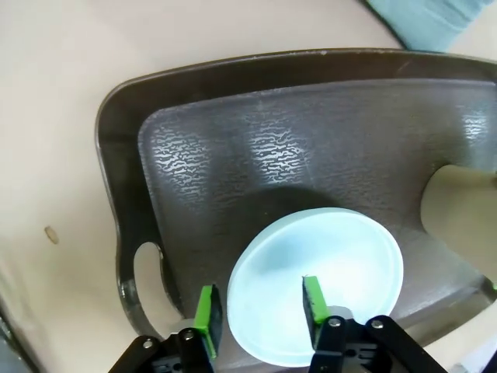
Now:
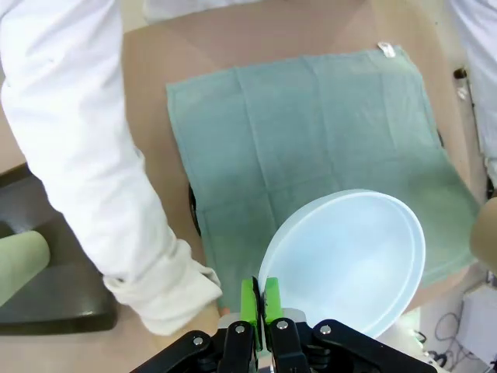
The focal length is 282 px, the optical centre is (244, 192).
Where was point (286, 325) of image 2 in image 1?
on the gripper
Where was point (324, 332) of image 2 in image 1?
on the gripper
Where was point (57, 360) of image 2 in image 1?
out of view
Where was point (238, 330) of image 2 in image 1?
on the gripper
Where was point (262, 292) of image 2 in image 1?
on the gripper
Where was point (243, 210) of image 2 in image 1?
hidden
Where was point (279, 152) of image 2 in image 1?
[339, 195]
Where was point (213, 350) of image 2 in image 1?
on the gripper
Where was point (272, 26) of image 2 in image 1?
out of view
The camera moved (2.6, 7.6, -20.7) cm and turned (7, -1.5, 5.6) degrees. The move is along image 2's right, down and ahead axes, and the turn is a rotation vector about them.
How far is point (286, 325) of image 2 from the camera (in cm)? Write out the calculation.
Same point in image 1: it moves with the camera, so can't triangulate
Depth by eye ≈ 10.0 cm
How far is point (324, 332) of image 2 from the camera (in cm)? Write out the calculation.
Same point in image 1: it moves with the camera, so can't triangulate
Depth by eye ≈ 9.4 cm
